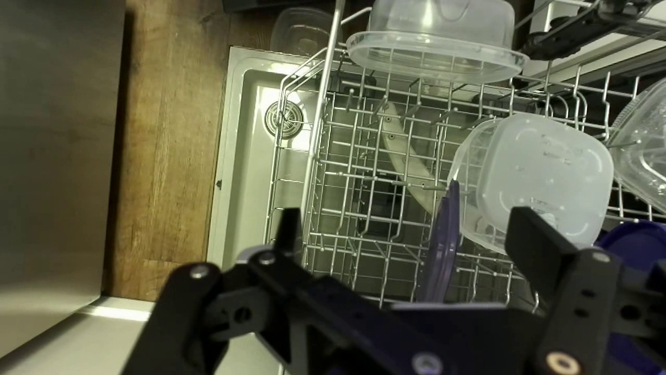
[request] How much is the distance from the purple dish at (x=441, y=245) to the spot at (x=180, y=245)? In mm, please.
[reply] 860 millimetres
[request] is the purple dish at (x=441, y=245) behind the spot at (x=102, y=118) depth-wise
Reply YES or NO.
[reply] NO
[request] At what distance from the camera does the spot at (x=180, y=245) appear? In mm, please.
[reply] 1039 millimetres
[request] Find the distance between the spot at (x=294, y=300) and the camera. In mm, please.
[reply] 92 millimetres
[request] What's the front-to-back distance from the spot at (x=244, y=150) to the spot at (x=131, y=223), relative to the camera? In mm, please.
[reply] 181 millimetres
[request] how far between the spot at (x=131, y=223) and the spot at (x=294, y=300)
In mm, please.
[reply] 1080 millimetres
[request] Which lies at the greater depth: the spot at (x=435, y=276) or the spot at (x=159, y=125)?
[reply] the spot at (x=159, y=125)
